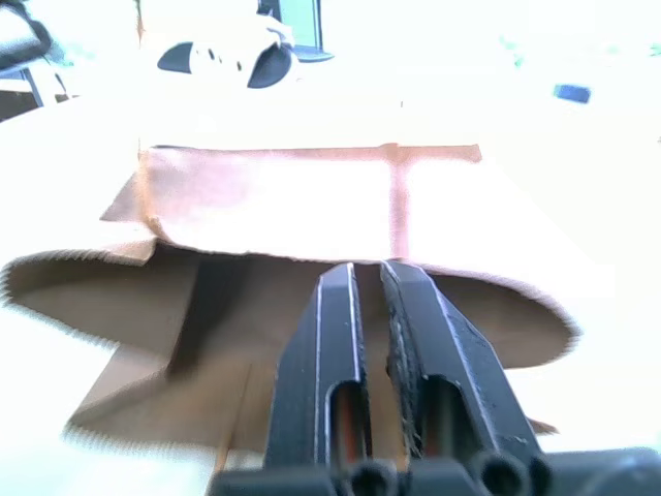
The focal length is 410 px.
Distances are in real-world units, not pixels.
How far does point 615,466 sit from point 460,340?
25 millimetres

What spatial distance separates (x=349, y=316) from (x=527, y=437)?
0.107 ft

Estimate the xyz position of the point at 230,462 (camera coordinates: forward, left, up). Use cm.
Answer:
(11.0, 2.6, -5.9)

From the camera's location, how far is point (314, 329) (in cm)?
7.2

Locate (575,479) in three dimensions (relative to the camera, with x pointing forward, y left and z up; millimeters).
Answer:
(48, -30, -28)

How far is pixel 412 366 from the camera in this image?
64mm

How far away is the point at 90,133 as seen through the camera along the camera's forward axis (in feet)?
1.44

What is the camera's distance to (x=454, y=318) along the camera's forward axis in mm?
72

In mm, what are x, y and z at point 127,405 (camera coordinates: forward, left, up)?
(120, 59, -47)

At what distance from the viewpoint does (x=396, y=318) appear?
74 millimetres

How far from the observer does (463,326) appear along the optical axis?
71mm

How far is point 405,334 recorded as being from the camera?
0.226 feet

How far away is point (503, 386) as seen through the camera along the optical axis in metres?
0.06

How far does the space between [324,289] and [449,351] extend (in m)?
0.03

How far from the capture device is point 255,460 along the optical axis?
0.360 ft

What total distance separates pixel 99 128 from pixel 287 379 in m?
0.48
